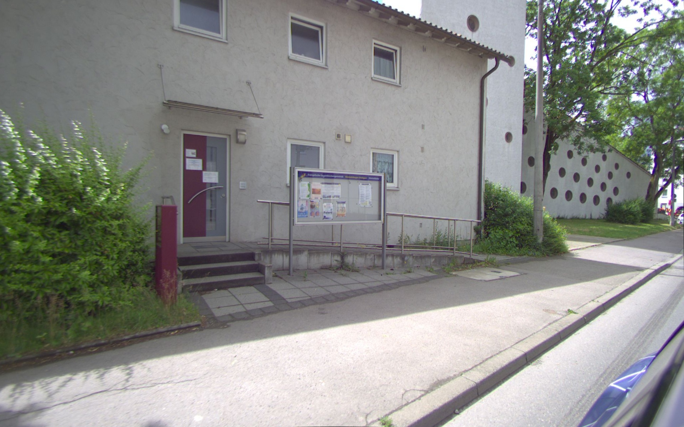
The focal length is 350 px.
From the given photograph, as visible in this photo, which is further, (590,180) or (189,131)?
(590,180)

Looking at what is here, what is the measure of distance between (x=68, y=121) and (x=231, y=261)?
11.5ft

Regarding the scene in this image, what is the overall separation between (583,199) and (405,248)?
32.6m

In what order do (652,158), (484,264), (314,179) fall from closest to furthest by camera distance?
(314,179)
(484,264)
(652,158)

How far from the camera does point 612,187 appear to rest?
34984 mm

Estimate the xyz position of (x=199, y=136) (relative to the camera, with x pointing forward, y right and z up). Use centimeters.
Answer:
(706, -276, 140)

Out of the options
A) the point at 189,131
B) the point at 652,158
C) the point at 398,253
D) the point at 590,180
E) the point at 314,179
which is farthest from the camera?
the point at 652,158

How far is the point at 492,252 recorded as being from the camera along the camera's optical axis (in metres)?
10.0

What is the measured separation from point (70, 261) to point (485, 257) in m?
8.43

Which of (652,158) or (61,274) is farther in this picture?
(652,158)

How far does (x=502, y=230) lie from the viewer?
1068cm

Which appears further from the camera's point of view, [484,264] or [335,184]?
[484,264]

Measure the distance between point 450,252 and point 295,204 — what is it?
4.42 metres

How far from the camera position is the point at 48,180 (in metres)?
3.65

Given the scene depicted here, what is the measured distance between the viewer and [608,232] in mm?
18968

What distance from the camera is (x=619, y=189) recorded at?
35.7 m

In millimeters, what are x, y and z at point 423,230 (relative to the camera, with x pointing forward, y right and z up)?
(10277, 2488, -576)

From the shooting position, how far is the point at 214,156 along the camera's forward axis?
7283 millimetres

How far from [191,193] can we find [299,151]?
2544 mm

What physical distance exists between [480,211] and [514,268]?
12.5 feet

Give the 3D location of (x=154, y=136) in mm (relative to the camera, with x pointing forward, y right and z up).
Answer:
(6514, -3369, 1294)

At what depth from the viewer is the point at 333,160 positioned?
858 centimetres

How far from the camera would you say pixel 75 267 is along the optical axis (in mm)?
3525
